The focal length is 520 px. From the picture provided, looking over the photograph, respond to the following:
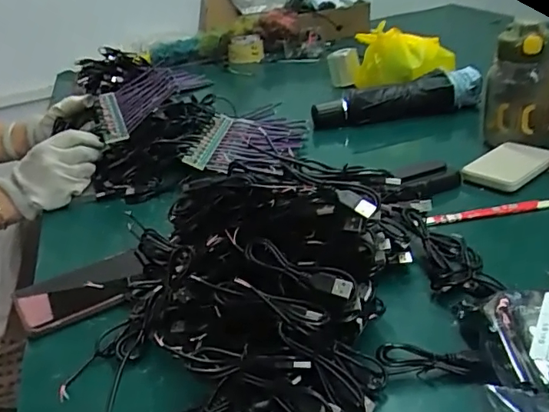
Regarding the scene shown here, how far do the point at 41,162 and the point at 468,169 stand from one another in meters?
0.53

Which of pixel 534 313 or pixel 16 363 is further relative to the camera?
pixel 16 363

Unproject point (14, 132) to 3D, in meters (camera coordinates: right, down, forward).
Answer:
(-0.426, -0.120, 0.838)

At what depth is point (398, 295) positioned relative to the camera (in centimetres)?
47.0

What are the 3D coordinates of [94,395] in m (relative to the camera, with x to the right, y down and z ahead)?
(-0.137, 0.144, 0.394)

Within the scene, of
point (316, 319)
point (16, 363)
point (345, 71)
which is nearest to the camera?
point (316, 319)

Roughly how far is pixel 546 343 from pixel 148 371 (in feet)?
0.95

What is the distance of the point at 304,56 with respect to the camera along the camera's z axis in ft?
3.84

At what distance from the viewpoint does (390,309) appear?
1.490 feet

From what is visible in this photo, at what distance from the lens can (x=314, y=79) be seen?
1.24 metres

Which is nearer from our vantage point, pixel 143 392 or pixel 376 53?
pixel 143 392

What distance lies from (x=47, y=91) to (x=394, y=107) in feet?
3.12

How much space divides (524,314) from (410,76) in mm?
531

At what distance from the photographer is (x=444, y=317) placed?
1.473 feet

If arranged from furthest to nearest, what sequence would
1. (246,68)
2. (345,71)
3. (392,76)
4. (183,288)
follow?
1. (246,68)
2. (345,71)
3. (392,76)
4. (183,288)

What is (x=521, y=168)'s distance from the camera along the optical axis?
0.61 metres

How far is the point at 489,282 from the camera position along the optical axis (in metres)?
0.46

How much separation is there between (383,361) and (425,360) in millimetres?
31

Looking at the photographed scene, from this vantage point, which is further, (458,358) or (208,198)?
(208,198)

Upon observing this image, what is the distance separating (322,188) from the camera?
0.40 m

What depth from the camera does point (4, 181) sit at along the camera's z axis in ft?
2.18

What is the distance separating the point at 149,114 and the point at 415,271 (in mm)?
444

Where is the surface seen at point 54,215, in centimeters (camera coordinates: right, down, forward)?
(-28.4, 1.2, 66.1)
